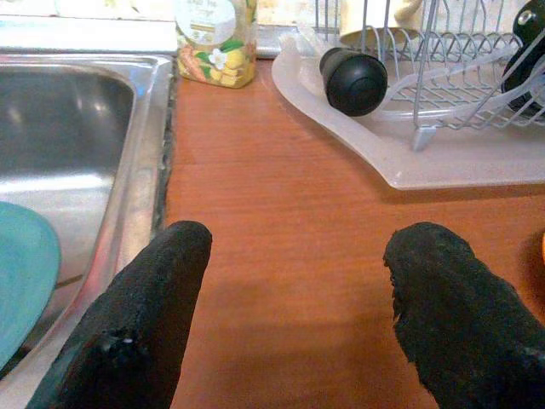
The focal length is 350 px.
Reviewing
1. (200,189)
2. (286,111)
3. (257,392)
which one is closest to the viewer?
(257,392)

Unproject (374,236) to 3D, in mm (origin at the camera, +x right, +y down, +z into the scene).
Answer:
(57, 19, 192)

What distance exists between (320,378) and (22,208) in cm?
28.7

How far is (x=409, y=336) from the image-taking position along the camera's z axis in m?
0.09

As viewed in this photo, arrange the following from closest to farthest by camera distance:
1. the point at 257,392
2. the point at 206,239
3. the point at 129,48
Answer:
the point at 206,239 < the point at 257,392 < the point at 129,48

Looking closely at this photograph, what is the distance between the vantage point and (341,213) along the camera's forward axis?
0.21m

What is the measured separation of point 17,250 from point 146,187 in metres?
0.14

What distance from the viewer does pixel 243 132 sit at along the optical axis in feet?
0.92

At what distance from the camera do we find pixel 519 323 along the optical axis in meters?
0.06

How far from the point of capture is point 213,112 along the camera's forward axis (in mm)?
304

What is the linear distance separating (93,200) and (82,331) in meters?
0.37

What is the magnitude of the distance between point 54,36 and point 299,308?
423mm

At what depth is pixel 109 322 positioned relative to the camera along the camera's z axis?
2.37 inches

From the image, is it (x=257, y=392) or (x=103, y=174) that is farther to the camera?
(x=103, y=174)

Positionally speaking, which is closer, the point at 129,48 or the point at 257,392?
the point at 257,392

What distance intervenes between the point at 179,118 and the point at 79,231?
14.7 centimetres

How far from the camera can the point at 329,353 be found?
138 millimetres

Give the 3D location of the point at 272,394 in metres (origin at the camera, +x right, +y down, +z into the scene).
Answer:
(0.000, 0.070, 0.125)

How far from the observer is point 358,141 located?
0.23m

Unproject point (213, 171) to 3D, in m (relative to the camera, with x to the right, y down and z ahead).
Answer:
(-0.041, -0.021, 0.232)

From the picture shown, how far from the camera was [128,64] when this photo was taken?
0.37m

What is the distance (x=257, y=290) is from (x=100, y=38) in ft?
1.24
